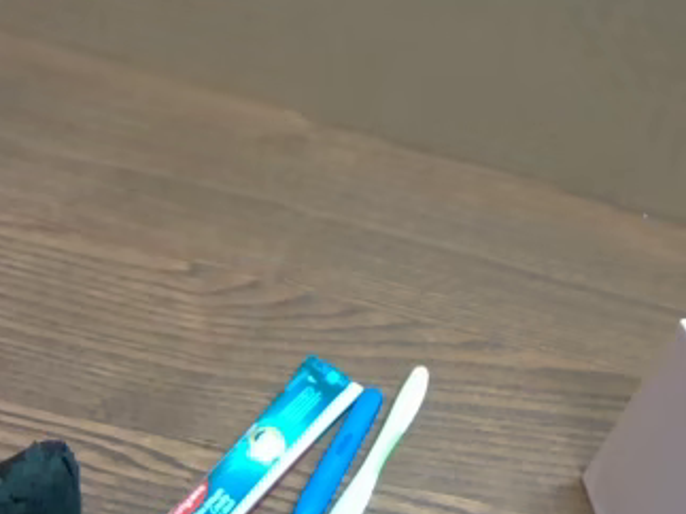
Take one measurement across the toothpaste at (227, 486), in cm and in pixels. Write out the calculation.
True span: about 1.9 cm
Edge pixels: (212, 472), (249, 507)
Span in the image = sqrt((249 - 212)^2 + (507 - 472)^2) = 51 px
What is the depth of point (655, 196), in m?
0.637
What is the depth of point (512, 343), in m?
0.412
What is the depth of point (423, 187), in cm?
55.1
